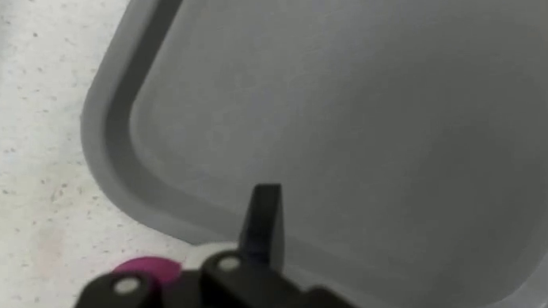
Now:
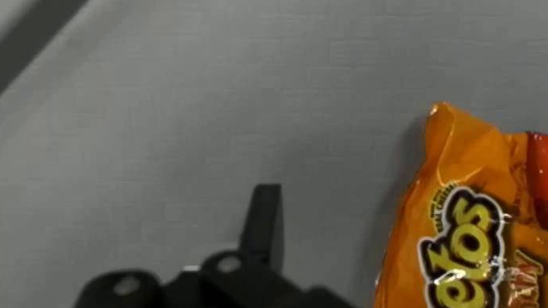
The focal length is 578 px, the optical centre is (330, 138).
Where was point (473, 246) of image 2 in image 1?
out of view
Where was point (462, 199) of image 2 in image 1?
out of view
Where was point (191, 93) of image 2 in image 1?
out of view
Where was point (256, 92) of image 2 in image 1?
out of view
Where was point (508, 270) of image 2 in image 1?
out of view
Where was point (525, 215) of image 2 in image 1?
out of view
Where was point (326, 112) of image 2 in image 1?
out of view
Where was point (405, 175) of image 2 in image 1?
out of view
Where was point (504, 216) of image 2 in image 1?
out of view
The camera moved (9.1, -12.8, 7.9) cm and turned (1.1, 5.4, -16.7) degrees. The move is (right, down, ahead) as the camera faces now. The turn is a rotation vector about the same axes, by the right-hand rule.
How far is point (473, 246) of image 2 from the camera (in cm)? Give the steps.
Same point in image 1: out of view, so can't triangulate
Depth ≈ 18.6 cm
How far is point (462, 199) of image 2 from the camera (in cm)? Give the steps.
Same point in image 1: out of view, so can't triangulate
Depth ≈ 18.4 cm
